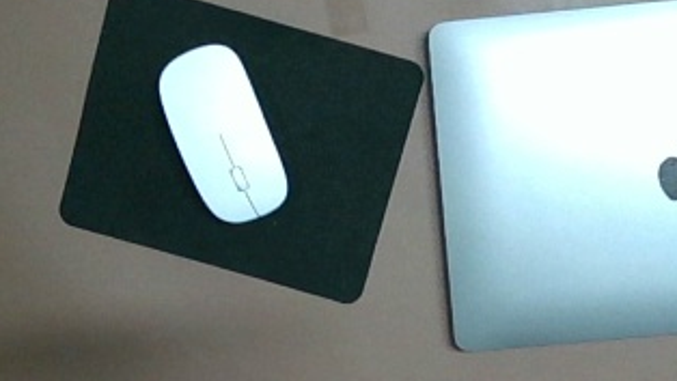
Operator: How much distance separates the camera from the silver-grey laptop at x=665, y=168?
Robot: It's roughly 52.8 cm from the lens.
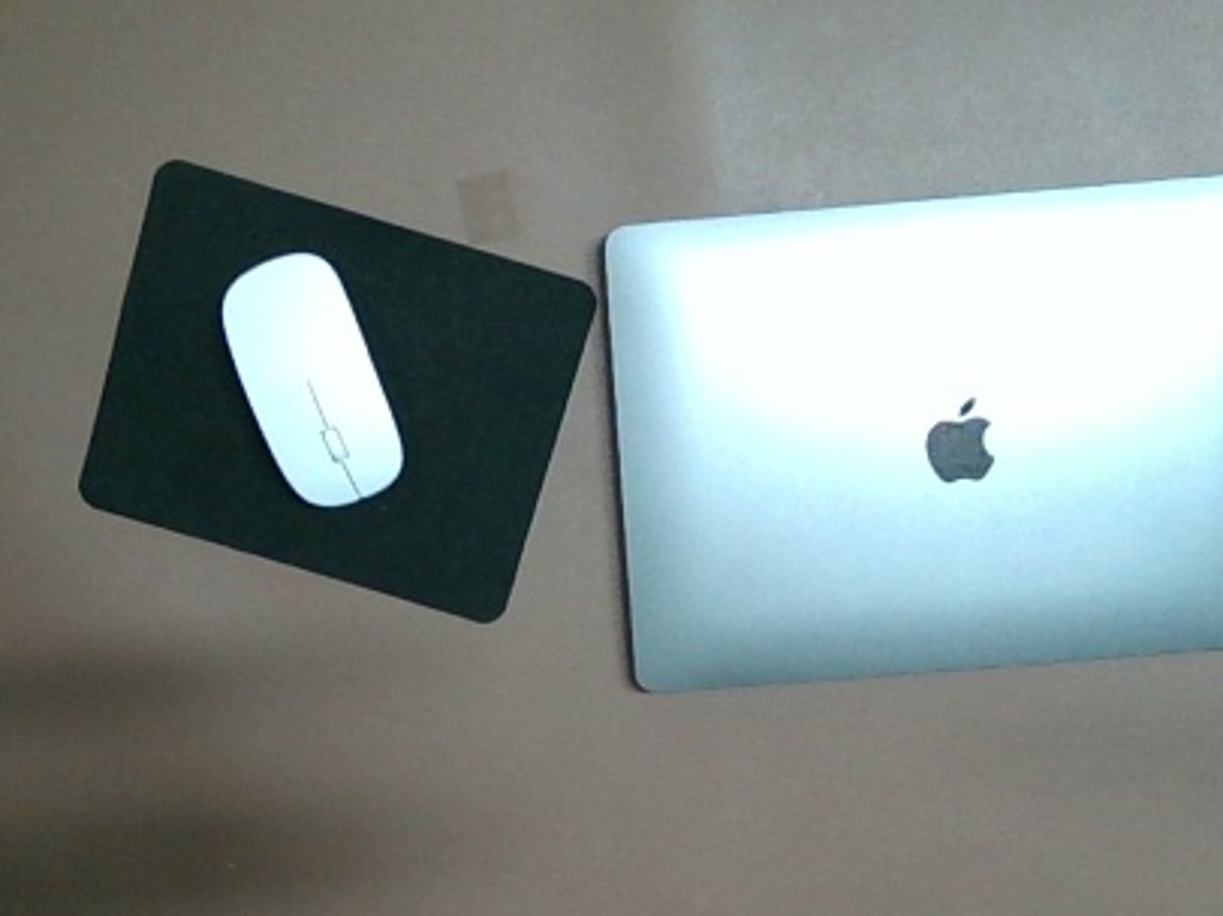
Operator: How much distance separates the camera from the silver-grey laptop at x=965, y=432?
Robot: It's roughly 52.2 cm from the lens.
